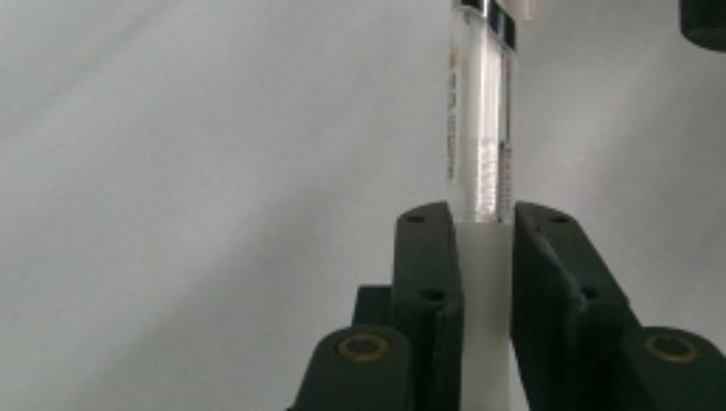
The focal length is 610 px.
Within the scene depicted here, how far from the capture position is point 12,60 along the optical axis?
146 mm

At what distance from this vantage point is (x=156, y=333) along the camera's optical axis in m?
0.14

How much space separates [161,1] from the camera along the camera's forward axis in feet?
0.51

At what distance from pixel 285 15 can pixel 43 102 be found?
0.195 ft

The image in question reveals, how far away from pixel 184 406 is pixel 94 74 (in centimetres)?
7.8

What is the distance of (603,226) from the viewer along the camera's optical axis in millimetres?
166

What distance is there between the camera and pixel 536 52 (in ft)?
0.57

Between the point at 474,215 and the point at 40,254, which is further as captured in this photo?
the point at 40,254

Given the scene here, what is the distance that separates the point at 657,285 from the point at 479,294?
0.09 metres

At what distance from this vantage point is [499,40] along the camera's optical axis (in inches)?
3.85

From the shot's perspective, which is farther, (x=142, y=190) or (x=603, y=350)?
(x=142, y=190)

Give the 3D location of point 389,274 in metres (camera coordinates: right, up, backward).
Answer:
(0.007, -0.017, -0.151)

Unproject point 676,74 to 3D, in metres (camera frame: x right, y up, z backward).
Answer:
(0.099, 0.041, -0.184)

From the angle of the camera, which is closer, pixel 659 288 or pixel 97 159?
pixel 97 159

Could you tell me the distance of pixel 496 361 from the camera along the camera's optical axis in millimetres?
96

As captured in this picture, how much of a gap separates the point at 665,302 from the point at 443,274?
0.363ft

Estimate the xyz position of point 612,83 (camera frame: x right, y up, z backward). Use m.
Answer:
(0.075, 0.037, -0.178)

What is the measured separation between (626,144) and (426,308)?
123 millimetres

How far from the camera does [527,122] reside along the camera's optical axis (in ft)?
0.55

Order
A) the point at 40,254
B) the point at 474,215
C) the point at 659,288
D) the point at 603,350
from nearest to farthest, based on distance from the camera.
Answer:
the point at 603,350, the point at 474,215, the point at 40,254, the point at 659,288

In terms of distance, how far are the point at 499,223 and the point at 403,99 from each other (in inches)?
2.85

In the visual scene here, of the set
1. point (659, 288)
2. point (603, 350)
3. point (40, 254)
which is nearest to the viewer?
point (603, 350)

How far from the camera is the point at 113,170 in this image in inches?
5.69
